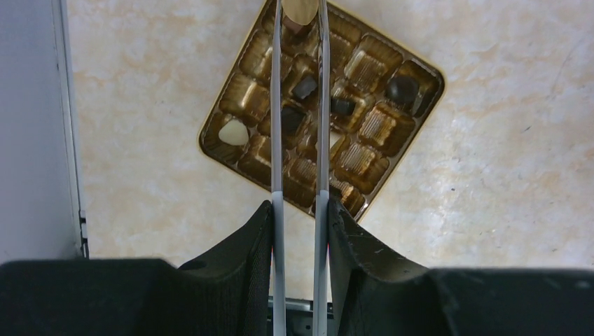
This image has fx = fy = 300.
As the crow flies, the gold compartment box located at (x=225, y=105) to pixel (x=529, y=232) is 36.4 centimetres.
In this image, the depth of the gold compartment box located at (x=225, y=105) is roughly 29.6 centimetres.
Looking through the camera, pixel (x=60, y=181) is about 40.5 centimetres away.
